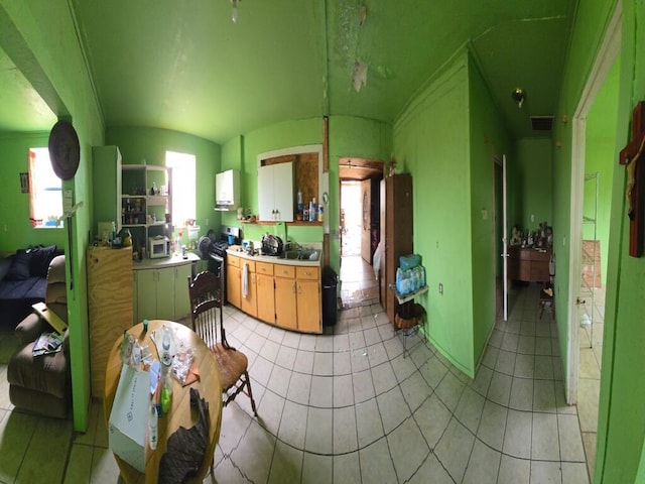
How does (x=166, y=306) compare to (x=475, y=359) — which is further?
(x=166, y=306)

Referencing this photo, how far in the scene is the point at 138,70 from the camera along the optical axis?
177 cm

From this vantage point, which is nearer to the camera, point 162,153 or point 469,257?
point 469,257

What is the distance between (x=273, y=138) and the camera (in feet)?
9.48

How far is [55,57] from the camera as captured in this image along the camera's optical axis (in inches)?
44.9

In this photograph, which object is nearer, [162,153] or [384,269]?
[384,269]

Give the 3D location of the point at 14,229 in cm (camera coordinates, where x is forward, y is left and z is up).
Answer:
(319, 398, 16)

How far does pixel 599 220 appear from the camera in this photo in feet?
9.63

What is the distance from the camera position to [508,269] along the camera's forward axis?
10.1ft

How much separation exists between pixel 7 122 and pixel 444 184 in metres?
4.54

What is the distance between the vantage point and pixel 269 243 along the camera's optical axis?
8.97ft

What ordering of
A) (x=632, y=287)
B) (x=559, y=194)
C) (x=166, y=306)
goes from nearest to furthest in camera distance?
1. (x=632, y=287)
2. (x=559, y=194)
3. (x=166, y=306)

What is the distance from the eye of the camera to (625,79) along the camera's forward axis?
61 centimetres

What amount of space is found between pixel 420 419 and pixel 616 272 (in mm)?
788

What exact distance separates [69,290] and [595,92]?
2.96 meters

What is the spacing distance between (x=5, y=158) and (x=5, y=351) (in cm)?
250

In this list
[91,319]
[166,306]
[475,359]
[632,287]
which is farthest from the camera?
[166,306]

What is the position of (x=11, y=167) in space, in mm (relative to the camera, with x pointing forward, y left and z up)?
(3121, 3942, 939)

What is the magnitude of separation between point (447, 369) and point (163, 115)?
3389 mm

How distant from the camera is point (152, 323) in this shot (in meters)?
1.46

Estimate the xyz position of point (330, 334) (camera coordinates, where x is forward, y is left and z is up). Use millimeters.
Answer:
(1958, -60, -733)

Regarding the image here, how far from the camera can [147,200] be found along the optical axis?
2.88 m

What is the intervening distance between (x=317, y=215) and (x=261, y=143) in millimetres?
1159
